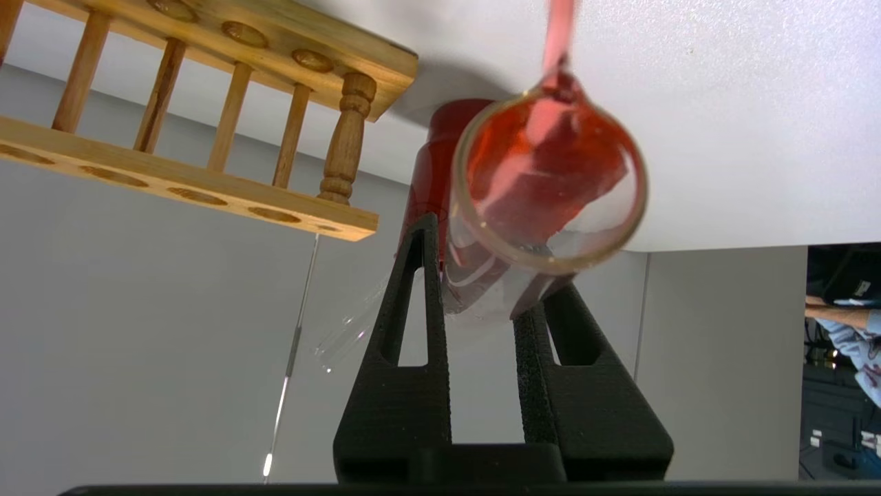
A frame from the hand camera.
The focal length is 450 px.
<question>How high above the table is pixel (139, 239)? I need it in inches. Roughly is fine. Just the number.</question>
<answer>4</answer>
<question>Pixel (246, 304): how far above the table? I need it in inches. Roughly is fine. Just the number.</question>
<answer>5</answer>
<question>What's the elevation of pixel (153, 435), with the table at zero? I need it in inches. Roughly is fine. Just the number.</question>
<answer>10</answer>
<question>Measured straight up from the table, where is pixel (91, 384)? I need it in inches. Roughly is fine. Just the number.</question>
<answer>8</answer>
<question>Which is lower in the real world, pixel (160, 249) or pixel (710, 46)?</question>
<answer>pixel (710, 46)</answer>
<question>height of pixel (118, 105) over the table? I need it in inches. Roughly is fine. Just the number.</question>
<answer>0</answer>
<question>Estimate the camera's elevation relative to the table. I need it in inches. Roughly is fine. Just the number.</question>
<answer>4</answer>
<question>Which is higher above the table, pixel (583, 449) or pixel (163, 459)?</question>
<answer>pixel (163, 459)</answer>
